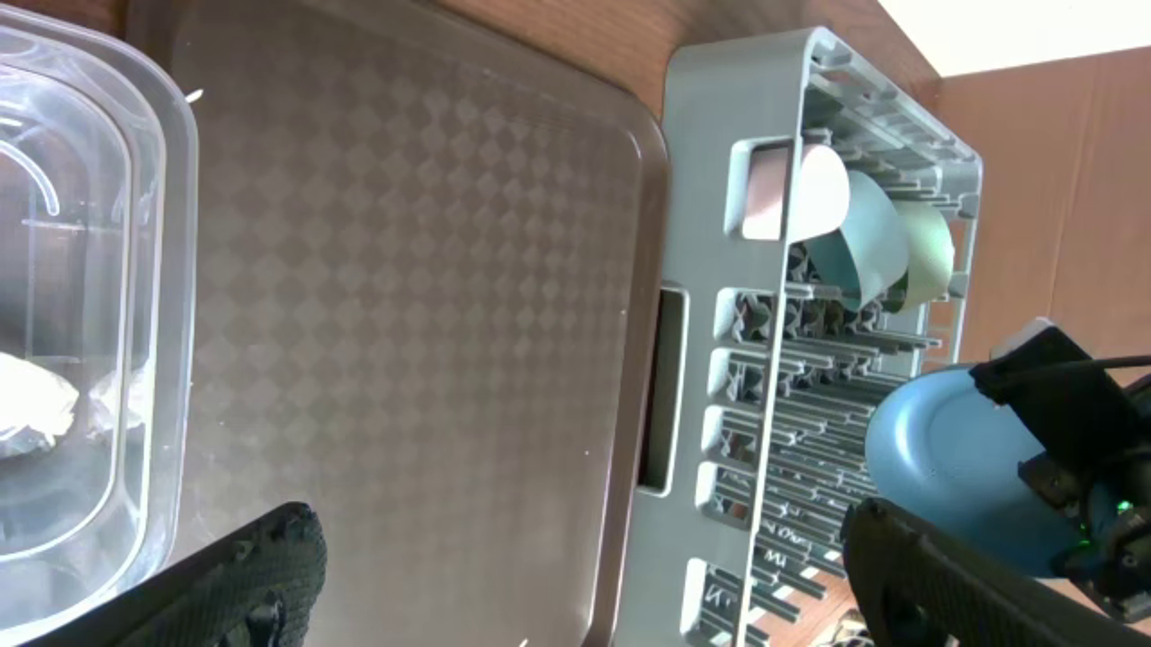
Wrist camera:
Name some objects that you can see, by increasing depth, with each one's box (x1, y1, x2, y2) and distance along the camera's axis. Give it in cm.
- white crumpled item: [0, 352, 79, 448]; 18.3 cm
- clear plastic container: [0, 5, 196, 645]; 19.7 cm
- white crumpled item: [88, 359, 155, 433]; 20.2 cm
- brown tray: [129, 0, 669, 647]; 29.8 cm
- gray dish rack: [617, 29, 982, 647]; 36.6 cm
- pink cup: [741, 144, 851, 243]; 37.5 cm
- light blue cup: [806, 171, 908, 311]; 44.0 cm

